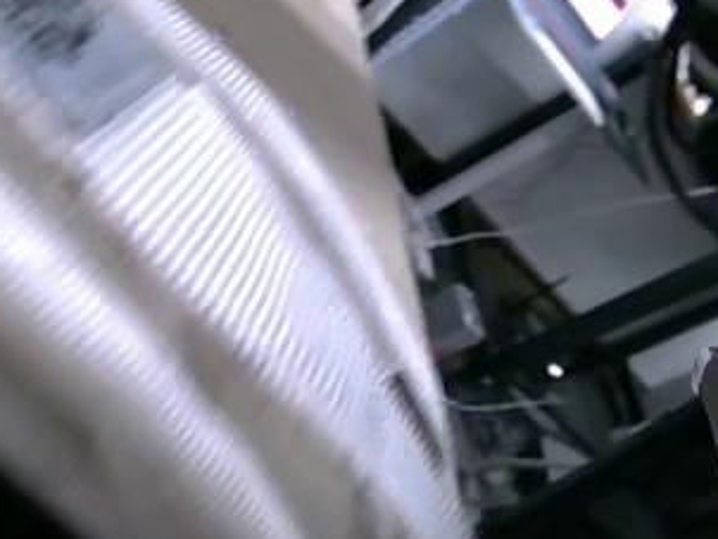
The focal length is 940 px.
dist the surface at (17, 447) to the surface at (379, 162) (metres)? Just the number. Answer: 0.271
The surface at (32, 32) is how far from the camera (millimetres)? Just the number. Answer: 68
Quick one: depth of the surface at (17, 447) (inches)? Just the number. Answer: 2.5
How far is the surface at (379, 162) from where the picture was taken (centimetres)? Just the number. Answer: 32.8
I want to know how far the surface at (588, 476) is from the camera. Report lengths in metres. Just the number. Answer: 0.634
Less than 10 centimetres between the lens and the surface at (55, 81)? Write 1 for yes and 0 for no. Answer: 1
